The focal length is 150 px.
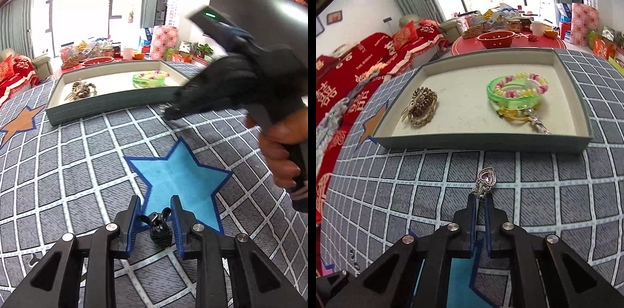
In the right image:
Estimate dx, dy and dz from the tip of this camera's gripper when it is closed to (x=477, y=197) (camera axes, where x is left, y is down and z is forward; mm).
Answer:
(1, -3, 5)

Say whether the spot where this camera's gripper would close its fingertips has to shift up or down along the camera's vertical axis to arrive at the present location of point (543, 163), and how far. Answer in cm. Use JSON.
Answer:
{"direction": "up", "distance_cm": 3.5}

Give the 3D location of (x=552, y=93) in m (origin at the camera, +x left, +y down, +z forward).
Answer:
(-0.120, -0.092, 0.178)

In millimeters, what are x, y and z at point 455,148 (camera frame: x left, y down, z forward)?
(18, -7, 174)

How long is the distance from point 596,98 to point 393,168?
33.4cm

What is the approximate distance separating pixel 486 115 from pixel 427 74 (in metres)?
0.22

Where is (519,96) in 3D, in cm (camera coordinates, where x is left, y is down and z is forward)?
(-5.7, -6.8, 15.4)

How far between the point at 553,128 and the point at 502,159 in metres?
0.07

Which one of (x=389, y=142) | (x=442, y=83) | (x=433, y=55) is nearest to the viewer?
(x=389, y=142)

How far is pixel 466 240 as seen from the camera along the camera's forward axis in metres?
0.07

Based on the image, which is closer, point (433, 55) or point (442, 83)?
point (442, 83)

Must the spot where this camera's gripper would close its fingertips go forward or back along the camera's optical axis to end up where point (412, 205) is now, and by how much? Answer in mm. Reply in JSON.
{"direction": "forward", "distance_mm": 30}

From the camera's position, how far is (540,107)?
17.0 centimetres

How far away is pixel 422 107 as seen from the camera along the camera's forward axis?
219mm

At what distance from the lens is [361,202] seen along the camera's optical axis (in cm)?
18.8

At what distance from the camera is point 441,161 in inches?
6.87

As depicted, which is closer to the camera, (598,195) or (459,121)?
(598,195)

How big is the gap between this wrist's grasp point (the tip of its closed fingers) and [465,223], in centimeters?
4.4

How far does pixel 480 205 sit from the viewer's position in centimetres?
13.6

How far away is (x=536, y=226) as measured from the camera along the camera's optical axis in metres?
0.11

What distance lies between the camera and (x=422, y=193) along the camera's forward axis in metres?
0.16

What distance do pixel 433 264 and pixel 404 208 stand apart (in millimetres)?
128

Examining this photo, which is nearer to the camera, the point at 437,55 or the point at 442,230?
the point at 442,230

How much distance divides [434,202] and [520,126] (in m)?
0.13

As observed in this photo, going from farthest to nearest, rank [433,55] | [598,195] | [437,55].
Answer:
[437,55] → [433,55] → [598,195]

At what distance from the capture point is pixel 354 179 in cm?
22.3

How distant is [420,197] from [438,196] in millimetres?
23
